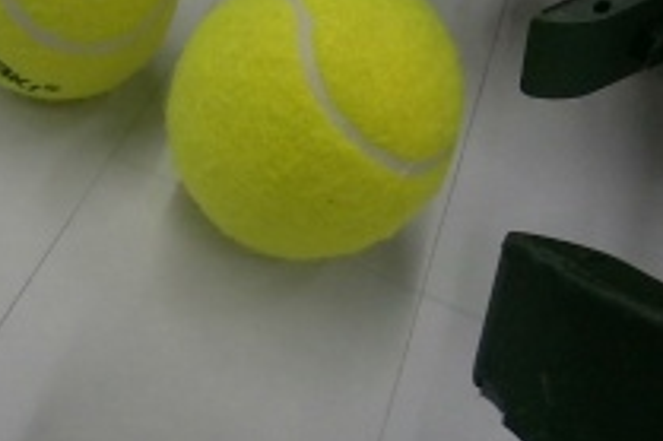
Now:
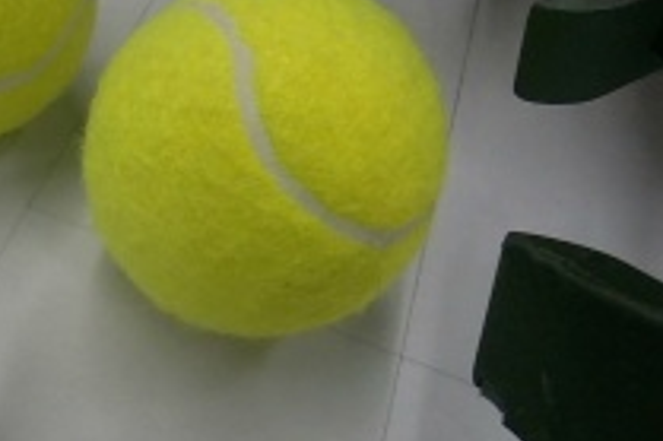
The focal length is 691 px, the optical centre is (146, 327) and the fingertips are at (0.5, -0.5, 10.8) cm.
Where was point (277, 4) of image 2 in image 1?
out of view
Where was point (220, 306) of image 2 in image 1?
[275, 220]
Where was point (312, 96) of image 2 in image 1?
[357, 50]
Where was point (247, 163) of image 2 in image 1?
[304, 99]
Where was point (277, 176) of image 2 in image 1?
[327, 110]
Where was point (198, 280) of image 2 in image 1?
[259, 197]
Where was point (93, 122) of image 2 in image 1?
[178, 75]
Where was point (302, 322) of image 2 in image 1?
[342, 240]
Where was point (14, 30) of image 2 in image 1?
[119, 2]
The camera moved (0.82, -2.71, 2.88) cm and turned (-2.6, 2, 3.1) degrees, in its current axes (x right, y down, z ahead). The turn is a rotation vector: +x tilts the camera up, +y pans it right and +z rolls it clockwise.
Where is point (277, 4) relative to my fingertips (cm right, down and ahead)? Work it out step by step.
In image 1: out of view, so can't triangulate
Estimated depth ≈ 10.8 cm
Right of the camera = (x - centre x) * depth / focal length = (277 - 146) * 10.8 / 691 = 2.0 cm
Down from the camera = (y - centre y) * depth / focal length = (4 - 327) * 10.8 / 691 = -5.0 cm
Offset = (right, down, depth) - fingertips = (2.0, -5.0, 10.8) - (0.5, -0.5, 10.8) = (1.5, -4.5, 0.0) cm
Between the fingers? no
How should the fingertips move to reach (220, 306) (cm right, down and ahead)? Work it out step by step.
In image 1: (275, 220)
Lens distortion: small
Corrected for the turn = (275, 220) rotated by (2.6, -2, -3.1) degrees = (244, 182)
Disparity in y = 182 - 306 = -124 px
Pixels from centre = 182 - 327 = -145 px
Depth = (focal length * move down - pixels from centre * move ahead) / disparity = (691 * (-2.71) - (-145) * 2.88) / (-124) = (-1872.61 - (-417.6)) / (-124) = -1455.01 / (-124) = 11.7 cm
Right of the camera = (x - centre x) * depth / focal length = (220 - 146) * 11.7 / 691 = 1.3 cm
Down from the camera = (y - centre y) * depth / focal length = (306 - 327) * 11.7 / 691 = -0.4 cm
Offset = (right, down, depth) - fingertips = (1.3, -0.4, 11.7) - (0.5, -0.5, 10.8) = (0.8, 0.1, 0.9) cm
Between the fingers? maybe
